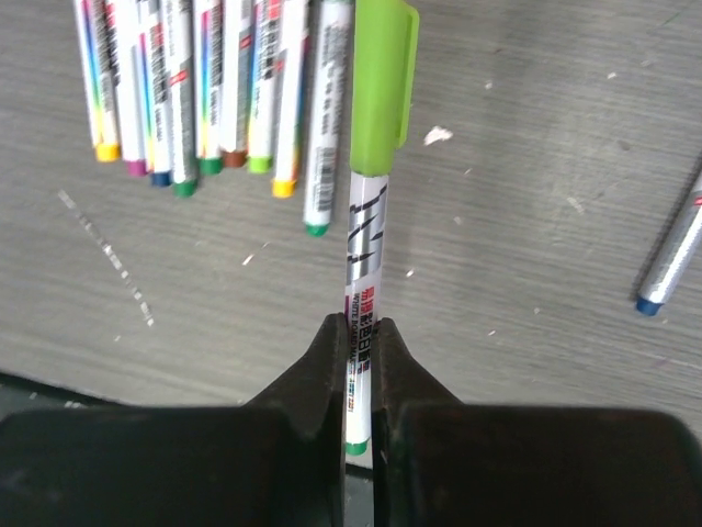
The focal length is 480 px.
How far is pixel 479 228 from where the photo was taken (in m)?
0.21

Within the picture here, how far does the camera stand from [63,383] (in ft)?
0.96

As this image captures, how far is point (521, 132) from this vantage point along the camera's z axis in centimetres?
18.7

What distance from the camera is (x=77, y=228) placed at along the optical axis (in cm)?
24.4

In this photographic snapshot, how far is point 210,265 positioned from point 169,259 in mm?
22

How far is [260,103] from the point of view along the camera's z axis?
0.19 metres

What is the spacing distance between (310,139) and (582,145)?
10.9 centimetres

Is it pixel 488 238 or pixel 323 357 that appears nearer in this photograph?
pixel 323 357

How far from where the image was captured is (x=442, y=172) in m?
0.20

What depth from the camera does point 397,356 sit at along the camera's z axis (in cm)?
10.6

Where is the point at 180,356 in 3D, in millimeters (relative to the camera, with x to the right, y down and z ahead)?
(-95, 52, 266)

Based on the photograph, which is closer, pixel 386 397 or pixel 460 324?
pixel 386 397

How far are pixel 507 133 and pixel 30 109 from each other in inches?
8.40

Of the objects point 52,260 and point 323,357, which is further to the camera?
point 52,260

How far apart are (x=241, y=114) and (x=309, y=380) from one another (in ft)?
0.46

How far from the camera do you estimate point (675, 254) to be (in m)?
0.19

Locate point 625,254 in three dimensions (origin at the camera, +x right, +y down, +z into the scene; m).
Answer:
(0.118, -0.004, 0.198)

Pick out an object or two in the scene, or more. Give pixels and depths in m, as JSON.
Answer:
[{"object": "counter", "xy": [545, 373], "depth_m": 0.228}]
